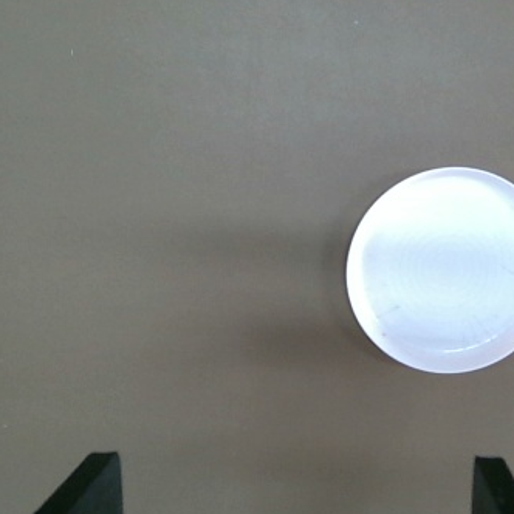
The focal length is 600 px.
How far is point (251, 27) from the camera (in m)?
0.502
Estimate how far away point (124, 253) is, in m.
0.535
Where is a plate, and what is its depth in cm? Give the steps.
Location: (451, 265)
Edge pixels: (452, 167), (452, 372)
Span in pixels = 372 - 167 = 205 px
Physical span ≈ 18.6 cm
Distance from the camera = focal length × physical span / span in pixels = 600 × 18.6 / 205 = 54.4 cm
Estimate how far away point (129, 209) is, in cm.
52.8
